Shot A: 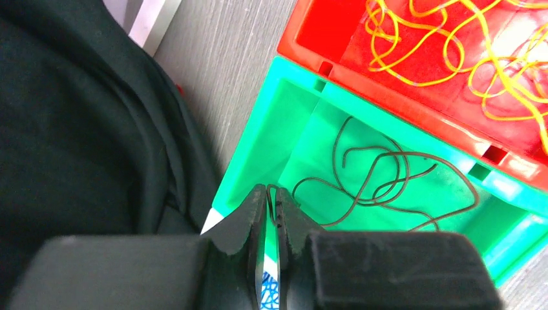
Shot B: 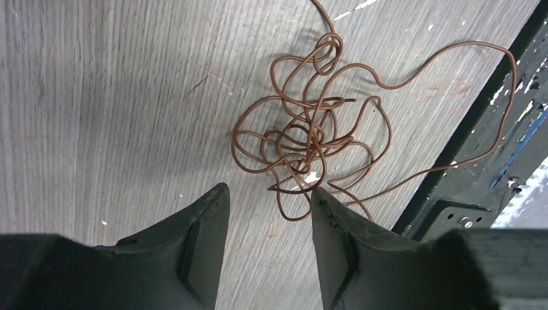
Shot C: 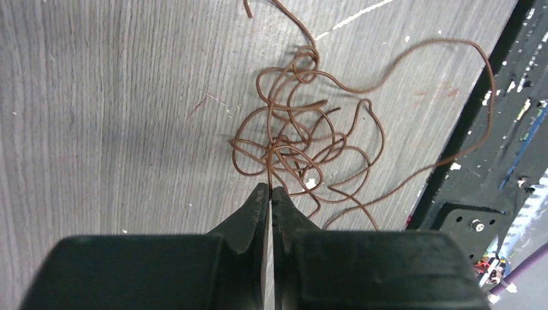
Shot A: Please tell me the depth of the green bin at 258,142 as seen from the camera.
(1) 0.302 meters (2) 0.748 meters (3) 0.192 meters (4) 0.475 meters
(3)
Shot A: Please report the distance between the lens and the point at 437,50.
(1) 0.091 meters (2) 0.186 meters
(2)
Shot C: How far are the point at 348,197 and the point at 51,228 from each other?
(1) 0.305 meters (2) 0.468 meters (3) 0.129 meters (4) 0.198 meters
(4)
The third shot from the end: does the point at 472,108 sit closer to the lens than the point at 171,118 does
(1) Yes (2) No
(1)
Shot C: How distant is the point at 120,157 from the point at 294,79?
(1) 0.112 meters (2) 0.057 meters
(1)
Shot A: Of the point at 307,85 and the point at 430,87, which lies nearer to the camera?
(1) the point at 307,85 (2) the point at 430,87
(1)
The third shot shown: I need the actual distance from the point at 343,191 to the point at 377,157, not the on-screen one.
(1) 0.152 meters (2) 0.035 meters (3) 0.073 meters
(2)
